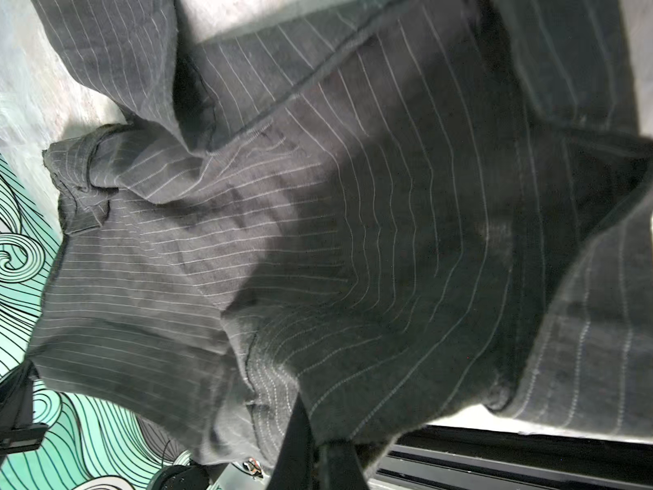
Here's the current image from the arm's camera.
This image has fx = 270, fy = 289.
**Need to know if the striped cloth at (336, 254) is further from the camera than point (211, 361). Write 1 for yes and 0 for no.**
0

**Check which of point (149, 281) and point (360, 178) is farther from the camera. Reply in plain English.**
Point (149, 281) is more distant.

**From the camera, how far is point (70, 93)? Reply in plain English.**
That's 326 mm.

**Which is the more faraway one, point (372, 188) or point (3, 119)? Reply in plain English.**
Point (3, 119) is further away.

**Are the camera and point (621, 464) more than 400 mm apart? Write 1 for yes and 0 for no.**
0

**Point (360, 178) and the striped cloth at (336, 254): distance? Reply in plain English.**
Close to 53 mm.

